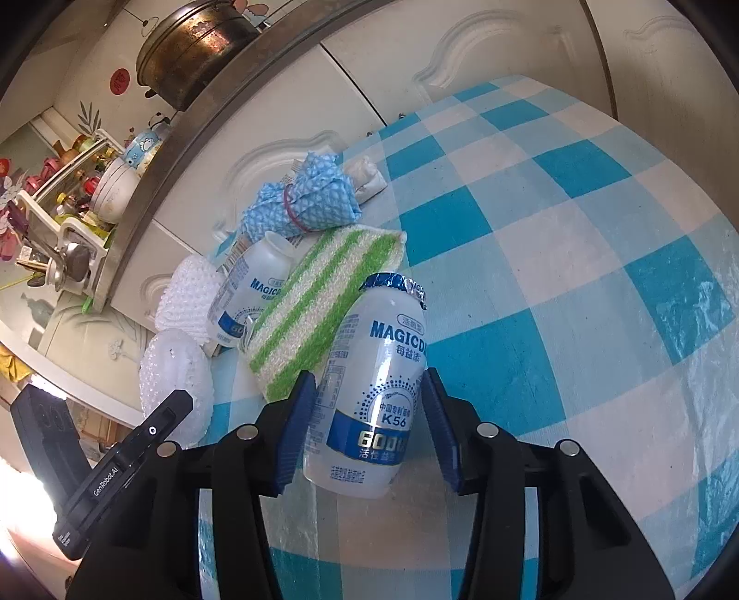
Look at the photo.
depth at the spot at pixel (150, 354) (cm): 16.2
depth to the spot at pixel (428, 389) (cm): 10.0
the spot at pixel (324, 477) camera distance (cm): 9.0
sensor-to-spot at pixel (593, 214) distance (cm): 11.9
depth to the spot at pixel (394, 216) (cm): 21.3
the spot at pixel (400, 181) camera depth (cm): 23.6
